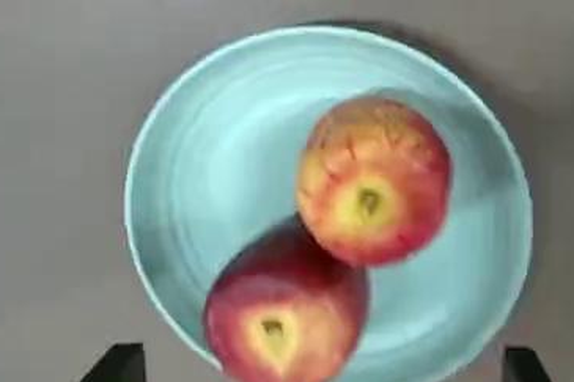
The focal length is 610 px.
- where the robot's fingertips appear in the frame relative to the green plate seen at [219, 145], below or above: below
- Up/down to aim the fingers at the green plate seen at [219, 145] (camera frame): up
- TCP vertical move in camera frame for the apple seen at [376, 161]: up
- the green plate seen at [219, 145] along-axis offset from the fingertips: 15.8 centimetres
